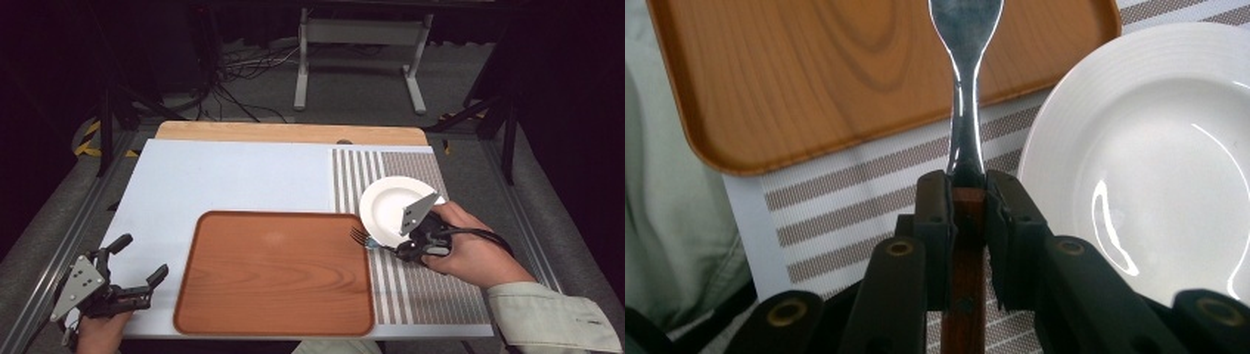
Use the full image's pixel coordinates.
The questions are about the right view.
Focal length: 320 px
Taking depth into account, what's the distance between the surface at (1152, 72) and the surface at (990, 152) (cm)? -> 10.1 centimeters
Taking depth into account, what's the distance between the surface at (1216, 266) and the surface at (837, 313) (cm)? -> 23.6 centimeters
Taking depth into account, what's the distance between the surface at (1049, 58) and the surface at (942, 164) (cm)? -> 9.7 centimeters
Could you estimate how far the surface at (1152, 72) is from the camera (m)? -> 0.180 meters
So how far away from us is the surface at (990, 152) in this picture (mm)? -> 203 millimeters
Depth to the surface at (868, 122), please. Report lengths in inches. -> 7.7 inches
